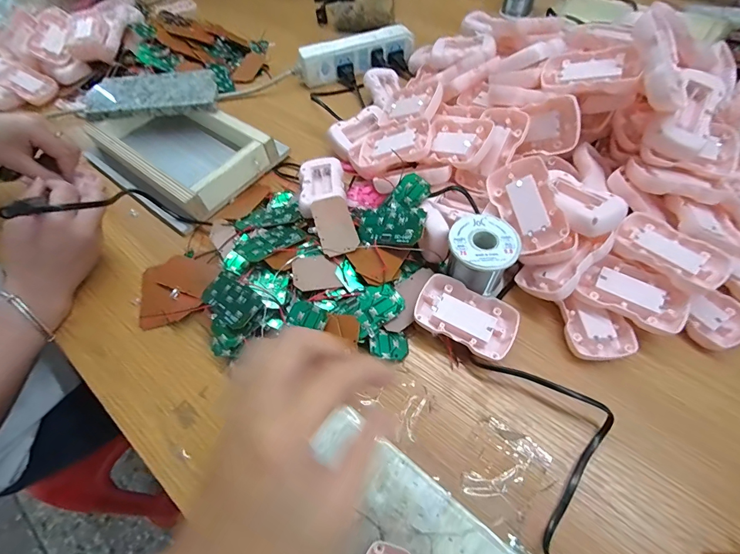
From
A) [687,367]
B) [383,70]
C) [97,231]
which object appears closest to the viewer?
[687,367]

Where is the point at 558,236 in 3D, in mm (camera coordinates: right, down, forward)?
(173, -37, 321)

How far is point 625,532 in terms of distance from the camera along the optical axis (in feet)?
0.81

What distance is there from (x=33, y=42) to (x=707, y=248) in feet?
3.33

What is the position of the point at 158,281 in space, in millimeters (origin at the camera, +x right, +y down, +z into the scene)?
(-227, 5, 377)

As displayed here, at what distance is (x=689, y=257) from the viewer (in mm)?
310

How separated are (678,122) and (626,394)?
0.27 m

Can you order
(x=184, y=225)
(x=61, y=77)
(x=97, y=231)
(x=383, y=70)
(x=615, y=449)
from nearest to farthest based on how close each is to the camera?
(x=615, y=449) < (x=97, y=231) < (x=184, y=225) < (x=383, y=70) < (x=61, y=77)

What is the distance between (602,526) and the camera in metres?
0.25

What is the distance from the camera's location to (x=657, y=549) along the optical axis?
242 millimetres

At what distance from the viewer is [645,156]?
1.192ft

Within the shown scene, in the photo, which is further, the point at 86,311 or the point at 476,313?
the point at 86,311

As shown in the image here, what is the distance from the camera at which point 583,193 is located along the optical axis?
0.34 metres

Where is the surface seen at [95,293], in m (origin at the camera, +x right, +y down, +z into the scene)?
(-0.303, 0.018, 0.388)

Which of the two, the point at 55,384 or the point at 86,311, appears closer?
the point at 86,311

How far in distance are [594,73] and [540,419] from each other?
33.8cm

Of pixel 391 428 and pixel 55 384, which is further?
pixel 55 384

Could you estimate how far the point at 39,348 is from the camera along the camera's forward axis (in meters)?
0.35

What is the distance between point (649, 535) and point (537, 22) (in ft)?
1.81

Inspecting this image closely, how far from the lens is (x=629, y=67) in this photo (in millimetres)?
343

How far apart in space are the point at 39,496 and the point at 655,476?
1403 millimetres

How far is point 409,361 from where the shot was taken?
322 millimetres

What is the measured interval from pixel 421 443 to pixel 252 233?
26.8 centimetres
